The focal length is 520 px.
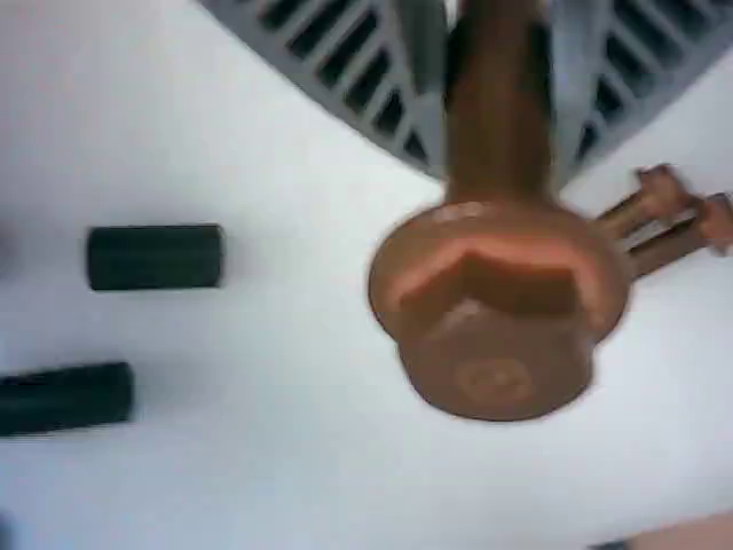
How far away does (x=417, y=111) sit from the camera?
0.087m

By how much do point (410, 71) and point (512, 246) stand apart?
1.29 inches

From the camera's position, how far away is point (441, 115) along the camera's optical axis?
89 millimetres

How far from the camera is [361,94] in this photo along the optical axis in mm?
89

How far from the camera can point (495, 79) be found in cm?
8.9

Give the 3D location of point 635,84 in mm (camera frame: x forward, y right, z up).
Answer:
(81, 44, 29)

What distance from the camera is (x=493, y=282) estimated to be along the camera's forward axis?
6.9 cm

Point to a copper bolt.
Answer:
[499,308]

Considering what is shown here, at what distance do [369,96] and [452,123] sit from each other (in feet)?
0.049

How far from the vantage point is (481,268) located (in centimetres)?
7.0

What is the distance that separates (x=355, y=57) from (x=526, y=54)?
3.1 centimetres

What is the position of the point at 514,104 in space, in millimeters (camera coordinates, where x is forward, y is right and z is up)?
(86, 26, 27)

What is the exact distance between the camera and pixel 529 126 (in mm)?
84

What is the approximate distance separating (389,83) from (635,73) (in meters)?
0.038

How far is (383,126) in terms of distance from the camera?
0.309 feet
